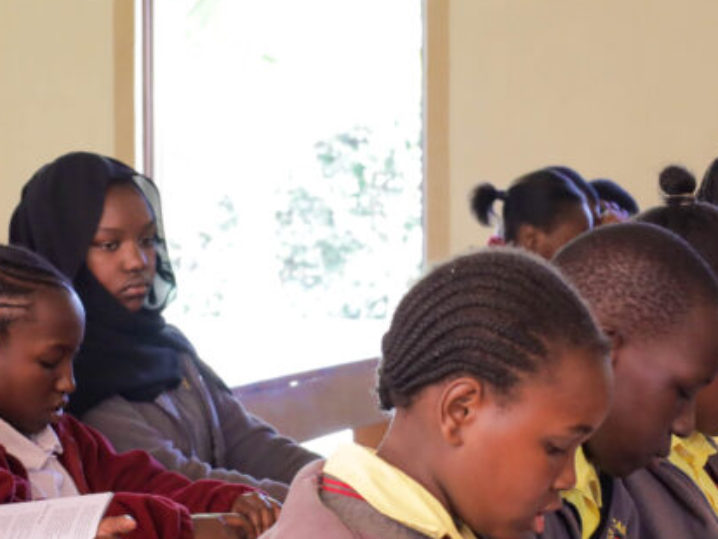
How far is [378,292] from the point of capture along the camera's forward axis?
894cm

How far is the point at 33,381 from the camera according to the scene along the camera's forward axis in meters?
2.88

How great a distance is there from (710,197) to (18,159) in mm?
5834

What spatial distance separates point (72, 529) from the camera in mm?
2342

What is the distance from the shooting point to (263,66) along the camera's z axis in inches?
355

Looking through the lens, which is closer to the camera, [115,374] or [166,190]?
[115,374]

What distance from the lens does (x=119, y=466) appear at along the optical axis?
10.2ft

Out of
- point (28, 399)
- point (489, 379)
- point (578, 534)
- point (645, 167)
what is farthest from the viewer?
point (645, 167)

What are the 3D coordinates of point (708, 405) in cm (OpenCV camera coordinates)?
(46, 18, 242)

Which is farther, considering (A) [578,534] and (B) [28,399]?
(B) [28,399]

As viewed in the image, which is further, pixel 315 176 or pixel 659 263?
pixel 315 176

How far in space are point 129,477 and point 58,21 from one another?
6187 millimetres

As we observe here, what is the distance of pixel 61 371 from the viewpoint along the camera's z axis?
2.91 m

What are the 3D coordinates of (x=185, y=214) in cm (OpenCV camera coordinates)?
(-88, -28, 911)

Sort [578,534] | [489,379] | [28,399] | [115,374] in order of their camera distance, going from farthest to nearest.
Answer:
[115,374]
[28,399]
[578,534]
[489,379]

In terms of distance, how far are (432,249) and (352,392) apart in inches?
133

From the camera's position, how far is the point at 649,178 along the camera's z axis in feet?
27.6

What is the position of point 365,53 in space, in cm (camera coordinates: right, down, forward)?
(3, -106, 891)

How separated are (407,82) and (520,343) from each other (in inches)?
287

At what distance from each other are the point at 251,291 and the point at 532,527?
7364 millimetres

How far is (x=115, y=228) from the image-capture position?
11.4 feet

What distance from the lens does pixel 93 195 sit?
3.47 m

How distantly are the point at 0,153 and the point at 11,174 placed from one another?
118 mm
